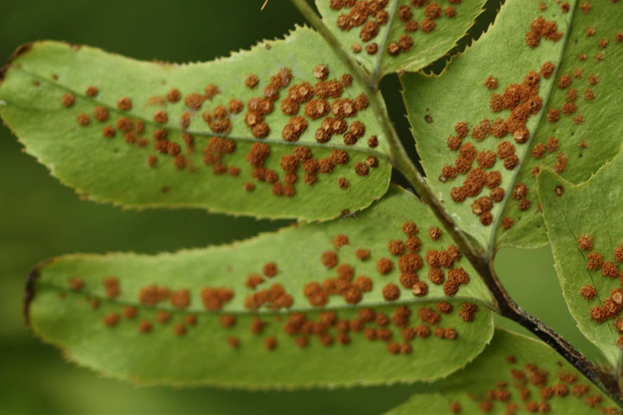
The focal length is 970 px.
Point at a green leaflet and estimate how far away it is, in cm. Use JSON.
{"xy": [292, 276], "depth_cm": 10.4}
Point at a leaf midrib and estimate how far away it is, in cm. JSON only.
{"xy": [263, 312], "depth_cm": 10.3}
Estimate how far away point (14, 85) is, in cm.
10.0
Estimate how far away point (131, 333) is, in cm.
10.2
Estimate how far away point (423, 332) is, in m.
0.103
